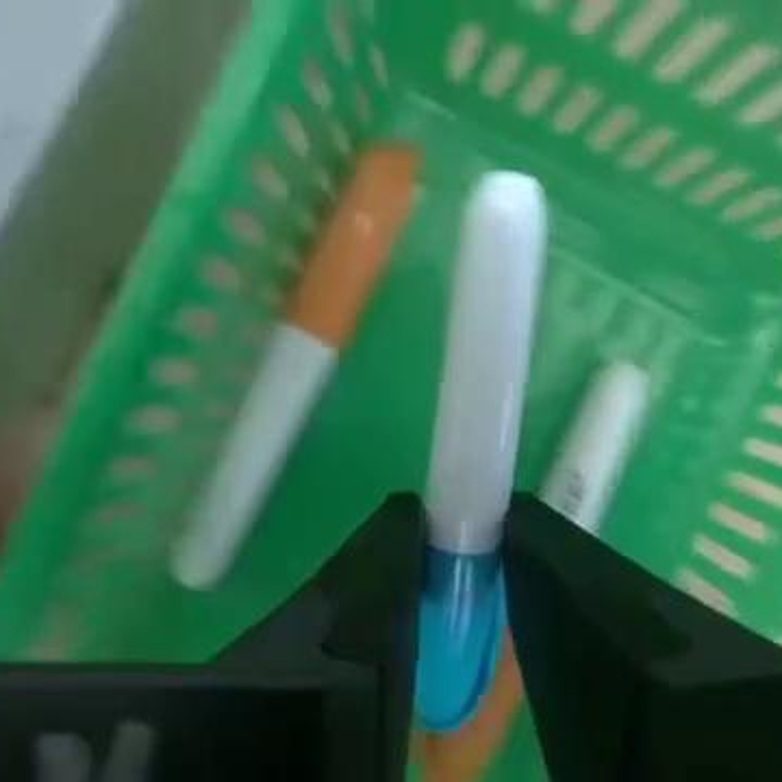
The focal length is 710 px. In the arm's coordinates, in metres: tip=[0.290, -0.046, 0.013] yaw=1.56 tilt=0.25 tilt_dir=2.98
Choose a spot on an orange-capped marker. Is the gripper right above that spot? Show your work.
Orange-capped marker: pixel (294, 372)
Where the gripper would land: (461, 515)
Gap right in the picture ≈ -0.027 m
Gap up in the picture ≈ 0.021 m
Picture right, in the arm's axes = (cos(yaw), sin(yaw)) = (cos(1.56), sin(1.56)) = (0.011, 1.000)
Picture up, in the arm's axes = (-sin(yaw), cos(yaw)) = (-1.000, 0.011)
Move = gap right * picture right + gap up * picture up = -0.027 * (0.011, 1.000) + 0.021 * (-1.000, 0.011) = (-0.021, -0.027) m
Target = tip + move = (0.290, -0.046) + (-0.021, -0.027) = (0.269, -0.073) m
Distance to move = sqrt((-0.021)^2 + (-0.027)^2) = 0.034 m
Lined up (within 0.02 m)? 0.034 >= 0.02, so no
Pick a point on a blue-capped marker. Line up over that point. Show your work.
Blue-capped marker: pixel (481, 372)
Where the gripper would land: (461, 515)
Gap right in the picture ≈ 0.000 m
Gap up in the picture ≈ 0.023 m
Picture right, in the arm's axes = (cos(yaw), sin(yaw)) = (cos(1.56), sin(1.56)) = (0.011, 1.000)
Picture up, in the arm's axes = (-sin(yaw), cos(yaw)) = (-1.000, 0.011)
Move = gap right * picture right + gap up * picture up = 0.000 * (0.011, 1.000) + 0.023 * (-1.000, 0.011) = (-0.023, 0.000) m
Target = tip + move = (0.290, -0.046) + (-0.023, 0.000) = (0.267, -0.046) m
Distance to move = sqrt((-0.023)^2 + 0.000^2) = 0.023 m
Lined up to begin with (within 0.02 m)? 0.023 >= 0.02, so no
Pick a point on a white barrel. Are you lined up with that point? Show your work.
White barrel: pixel (487, 305)
Where the gripper would land: (461, 515)
Gap right in the picture ≈ 0.001 m
Gap up in the picture ≈ 0.032 m
Picture right, in the arm's axes = (cos(yaw), sin(yaw)) = (cos(1.56), sin(1.56)) = (0.011, 1.000)
Picture up, in the arm's axes = (-sin(yaw), cos(yaw)) = (-1.000, 0.011)
Move = gap right * picture right + gap up * picture up = 0.001 * (0.011, 1.000) + 0.032 * (-1.000, 0.011) = (-0.032, 0.001) m
Target = tip + move = (0.290, -0.046) + (-0.032, 0.001) = (0.258, -0.045) m
Distance to move = sqrt((-0.032)^2 + 0.001^2) = 0.032 m
Lined up (within 0.02 m)? 0.032 >= 0.02, so no
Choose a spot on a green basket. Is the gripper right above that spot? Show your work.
Green basket: pixel (717, 283)
Where the gripper would land: (461, 515)
Gap right in the picture ≈ 0.052 m
Gap up in the picture ≈ 0.037 m
Picture right, in the arm's axes = (cos(yaw), sin(yaw)) = (cos(1.56), sin(1.56)) = (0.011, 1.000)
Picture up, in the arm's axes = (-sin(yaw), cos(yaw)) = (-1.000, 0.011)
Move = gap right * picture right + gap up * picture up = 0.052 * (0.011, 1.000) + 0.037 * (-1.000, 0.011) = (-0.036, 0.052) m
Target = tip + move = (0.290, -0.046) + (-0.036, 0.052) = (0.254, 0.006) m
Distance to move = sqrt((-0.036)^2 + 0.052^2) = 0.063 m
Lined up (within 0.02 m)? 0.063 >= 0.02, so no
